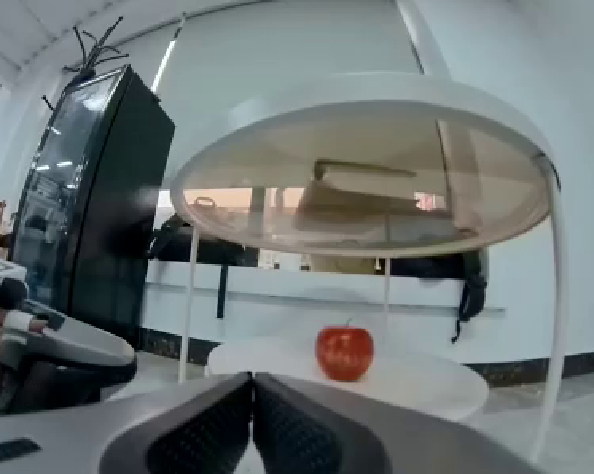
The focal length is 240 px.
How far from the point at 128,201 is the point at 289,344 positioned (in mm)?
765

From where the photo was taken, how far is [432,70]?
1.167 m

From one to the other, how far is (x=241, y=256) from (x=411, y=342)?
713mm

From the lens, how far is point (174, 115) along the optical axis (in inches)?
51.82

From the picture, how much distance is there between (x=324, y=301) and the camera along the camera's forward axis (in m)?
0.821

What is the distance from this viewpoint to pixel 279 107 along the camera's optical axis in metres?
0.162

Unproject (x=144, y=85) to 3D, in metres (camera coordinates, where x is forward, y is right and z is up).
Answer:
(0.769, -0.591, 0.634)

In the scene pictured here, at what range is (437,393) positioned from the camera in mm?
253

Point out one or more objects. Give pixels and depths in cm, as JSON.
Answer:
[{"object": "apple", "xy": [346, 352], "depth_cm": 28.4}]

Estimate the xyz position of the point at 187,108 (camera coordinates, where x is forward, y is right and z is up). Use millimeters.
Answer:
(1317, -660, 819)

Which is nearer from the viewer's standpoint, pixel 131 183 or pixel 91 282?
pixel 91 282

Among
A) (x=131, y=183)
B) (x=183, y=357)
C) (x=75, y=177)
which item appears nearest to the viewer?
(x=183, y=357)

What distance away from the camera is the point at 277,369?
1.047ft

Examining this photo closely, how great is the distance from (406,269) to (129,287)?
3.385 feet

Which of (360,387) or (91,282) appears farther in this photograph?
(91,282)

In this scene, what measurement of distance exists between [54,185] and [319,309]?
1.012 metres

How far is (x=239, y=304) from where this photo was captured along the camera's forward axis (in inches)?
33.05

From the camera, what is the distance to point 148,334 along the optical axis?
0.838 meters
